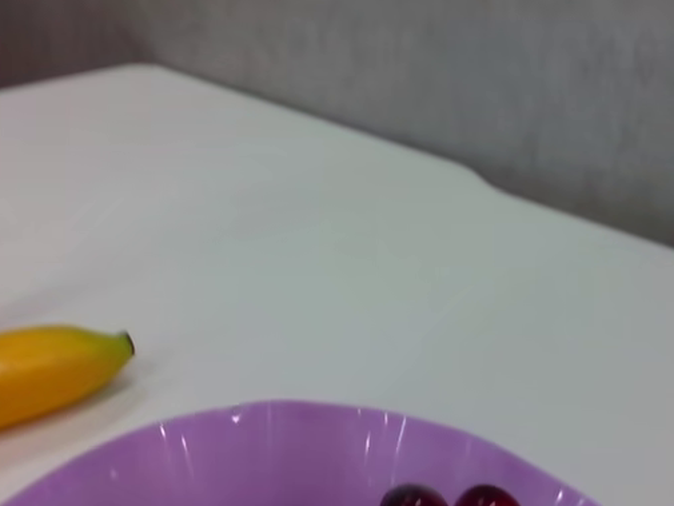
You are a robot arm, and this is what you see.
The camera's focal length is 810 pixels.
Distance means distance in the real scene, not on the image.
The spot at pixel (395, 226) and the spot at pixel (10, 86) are 72 centimeters apart.
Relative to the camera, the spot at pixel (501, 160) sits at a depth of 64 centimeters.
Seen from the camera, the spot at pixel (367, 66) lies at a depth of 69 centimeters.
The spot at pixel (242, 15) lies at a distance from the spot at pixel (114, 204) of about 29 centimeters.
